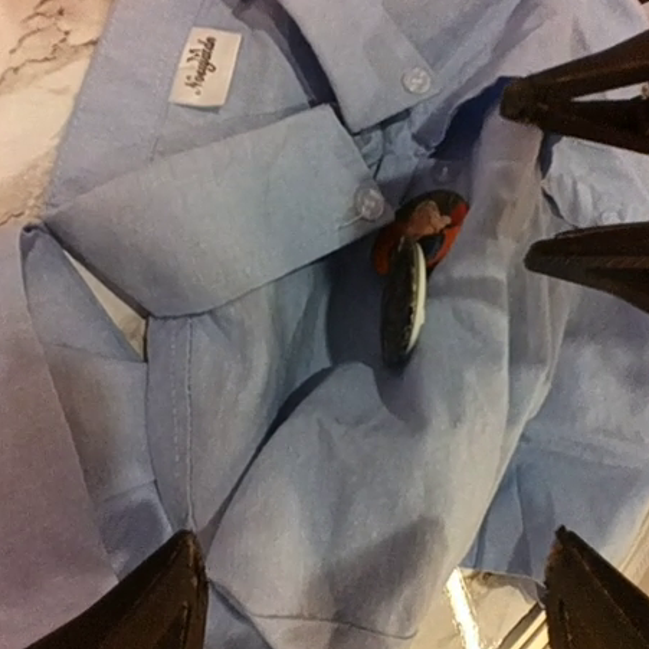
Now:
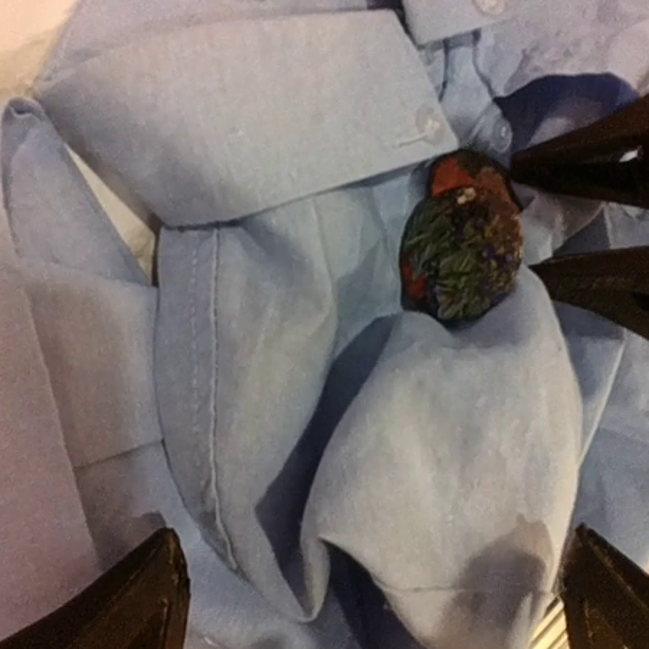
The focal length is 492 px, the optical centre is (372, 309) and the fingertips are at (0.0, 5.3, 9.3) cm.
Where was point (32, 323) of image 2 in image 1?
[56, 394]
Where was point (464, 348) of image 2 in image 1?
[388, 391]
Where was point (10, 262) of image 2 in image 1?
[37, 351]
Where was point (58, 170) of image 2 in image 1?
[61, 272]
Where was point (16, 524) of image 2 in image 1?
[49, 547]
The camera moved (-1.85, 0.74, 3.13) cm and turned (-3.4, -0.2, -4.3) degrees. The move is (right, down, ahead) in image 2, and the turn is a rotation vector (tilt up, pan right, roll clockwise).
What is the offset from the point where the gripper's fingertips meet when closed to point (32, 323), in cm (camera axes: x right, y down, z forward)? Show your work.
Match in image 1: (56, 394)
Lens distortion: too large to triangulate
Depth ~ 8.7 cm
Right of the camera ~ -7.2 cm
Down from the camera ~ 0.3 cm
Offset = (right, down, depth) - fingertips = (-7.2, 0.3, 8.7) - (0.0, 5.3, 9.3) = (-7.2, -5.0, -0.6) cm
Between the fingers? no
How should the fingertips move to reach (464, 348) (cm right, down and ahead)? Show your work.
Match in image 1: (388, 391)
Lens distortion: small
With the camera's turn undone = (388, 391) rotated by (3.4, 0.2, 4.3) degrees = (385, 362)
Disparity in x = 385 - 464 = -79 px
Pixels from centre = 385 - 372 = 13 px
Depth = (focal length * move right - pixels from centre * move ahead) / disparity = (492 * (-1.85) - 13 * 3.13) / (-79) = (-910.2 - 40.69) / (-79) = -950.89 / (-79) = 12.0 cm
Right of the camera = (x - centre x) * depth / focal length = (464 - 372) * 12.0 / 492 = 2.2 cm
Down from the camera = (y - centre y) * depth / focal length = (348 - 309) * 12.0 / 492 = 1.0 cm
Offset = (right, down, depth) - fingertips = (2.2, 1.0, 12.0) - (0.0, 5.3, 9.3) = (2.2, -4.3, 2.7) cm
Between the fingers? no
